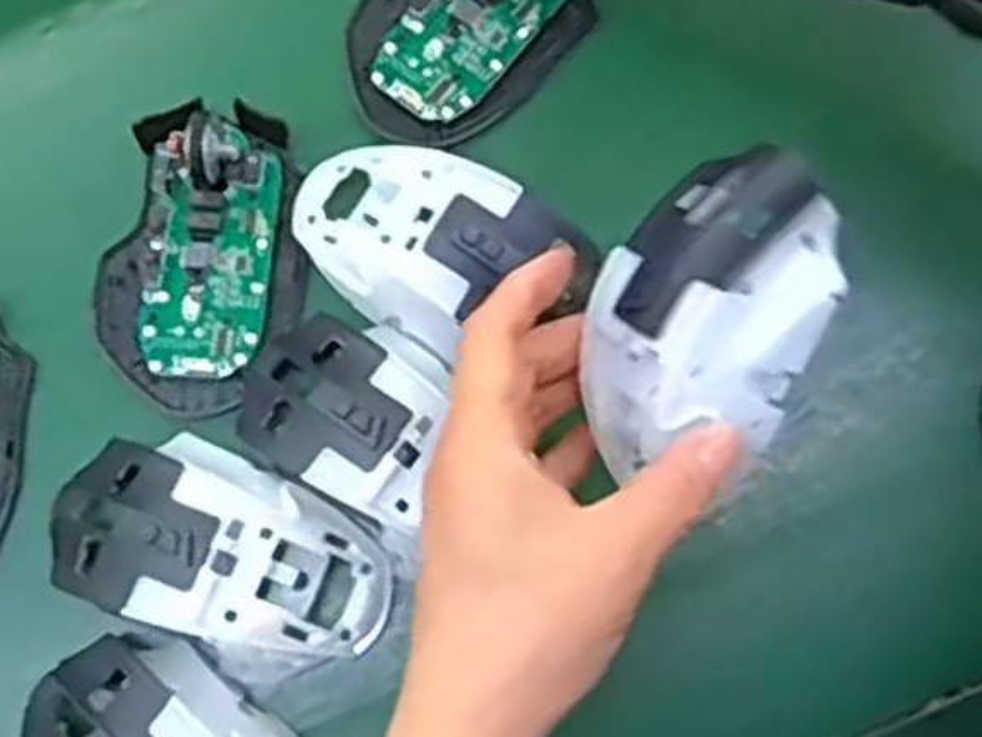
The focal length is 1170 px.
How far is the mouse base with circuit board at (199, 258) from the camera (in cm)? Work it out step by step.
Edges: (246, 104), (169, 412)
Real span ≈ 11.8 cm
Apparent span = √((246 - 169)² + (412 - 104)²) = 317 px
Depth = focal length · real span / apparent span = 1170 · 11.8 / 317 = 43.6 cm
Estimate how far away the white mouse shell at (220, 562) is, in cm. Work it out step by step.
Edges: (58, 493), (392, 605)
Real span ≈ 12.0 cm
Apparent span = √((392 - 58)² + (605 - 493)²) = 352 px
Depth = focal length · real span / apparent span = 1170 · 12.0 / 352 = 39.9 cm
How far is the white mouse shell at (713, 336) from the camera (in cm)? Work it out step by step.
Edges: (790, 150), (619, 485)
Real span ≈ 10.8 cm
Apparent span = √((790 - 619)² + (485 - 150)²) = 376 px
Depth = focal length · real span / apparent span = 1170 · 10.8 / 376 = 33.6 cm
